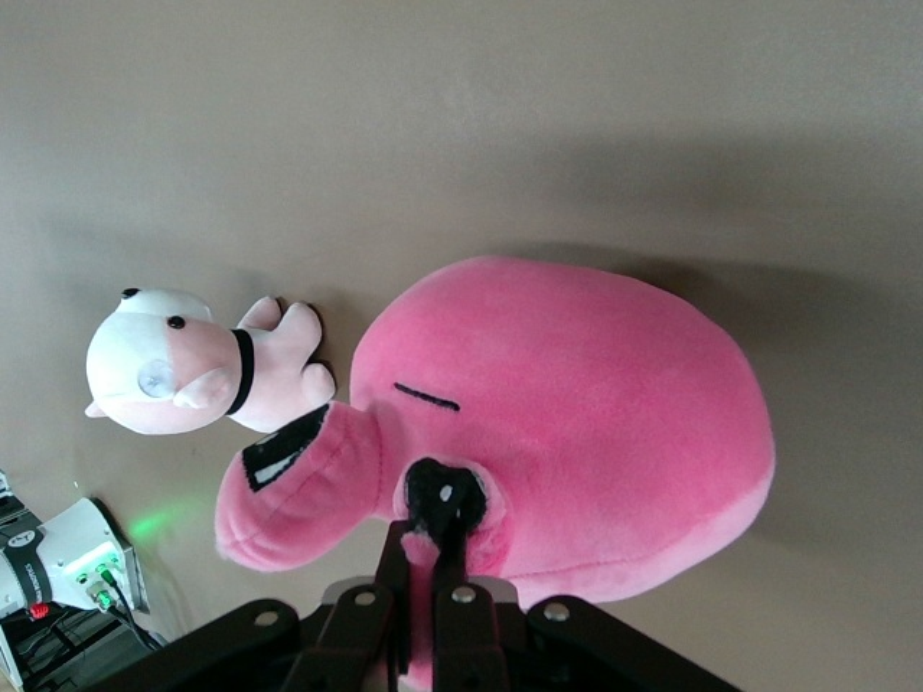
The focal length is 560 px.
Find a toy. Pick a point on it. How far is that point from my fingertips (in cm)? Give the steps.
Where the fingertips would meet: pixel (428, 551), depth ≈ 16.4 cm
Toy: pixel (168, 371), depth ≈ 38.6 cm
Forward = object depth − fingertip depth = 38.6 − 16.4 = 22.2 cm
Right of the fingertips ≈ -19.6 cm
Down from the fingertips ≈ -4.4 cm
Straight-line distance = √(forward² + right² + down²) = √(22.2² + (-19.6)² + (-4.4)²) = 29.9 cm
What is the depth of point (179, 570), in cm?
89.6
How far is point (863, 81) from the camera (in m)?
0.238
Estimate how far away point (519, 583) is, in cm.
18.0
